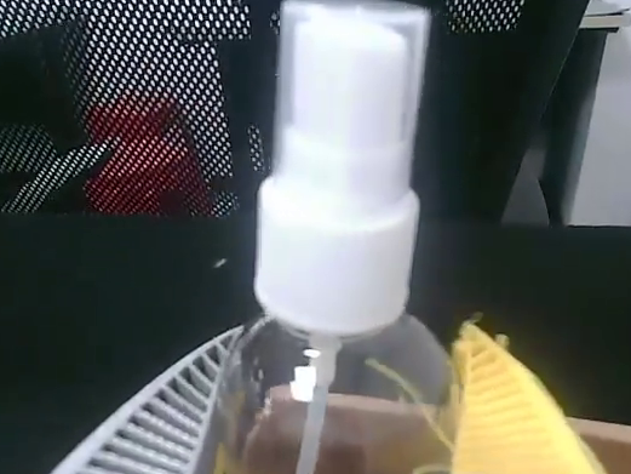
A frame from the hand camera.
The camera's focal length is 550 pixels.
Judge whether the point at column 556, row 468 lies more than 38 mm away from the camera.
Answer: yes
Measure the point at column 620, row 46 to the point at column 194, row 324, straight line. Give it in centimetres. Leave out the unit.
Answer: 129.6
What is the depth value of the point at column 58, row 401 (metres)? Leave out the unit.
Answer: 0.229
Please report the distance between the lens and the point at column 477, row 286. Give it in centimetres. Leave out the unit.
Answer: 29.0
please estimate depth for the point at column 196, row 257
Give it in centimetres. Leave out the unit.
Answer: 32.7
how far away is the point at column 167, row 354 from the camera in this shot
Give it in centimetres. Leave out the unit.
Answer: 25.4
